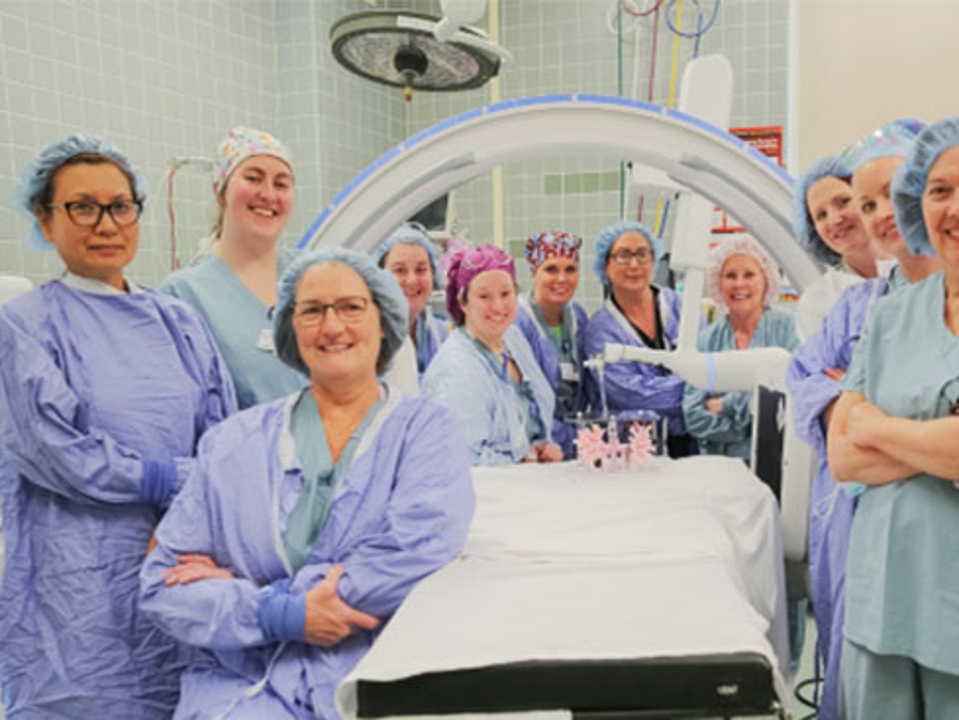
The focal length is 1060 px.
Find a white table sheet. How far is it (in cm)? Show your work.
Position in the image: (585, 591)
Opposite edges: (338, 689), (777, 516)
Apparent span = sqrt((777 - 338)^2 + (689 - 516)^2) = 472 px
True span ≈ 74.2 cm
Distance from the camera = focal length * true span / apparent span = 1060 * 74.2 / 472 = 166.6 cm
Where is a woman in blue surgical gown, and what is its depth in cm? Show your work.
Position in the image: (246, 261)
Opposite edges: (242, 407), (248, 128)
Apparent span = sqrt((248 - 242)^2 + (407 - 128)^2) = 279 px
True span ≈ 56.4 cm
Distance from the camera = focal length * true span / apparent span = 1060 * 56.4 / 279 = 214.3 cm
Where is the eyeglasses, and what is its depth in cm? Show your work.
Position in the image: (99, 212)
Opposite edges: (51, 208), (140, 212)
Apparent span = sqrt((140 - 51)^2 + (212 - 208)^2) = 89 px
True span ≈ 15.8 cm
Distance from the camera = focal length * true span / apparent span = 1060 * 15.8 / 89 = 188.2 cm
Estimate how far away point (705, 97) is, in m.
2.460
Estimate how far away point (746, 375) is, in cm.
250.7
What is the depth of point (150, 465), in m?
1.853
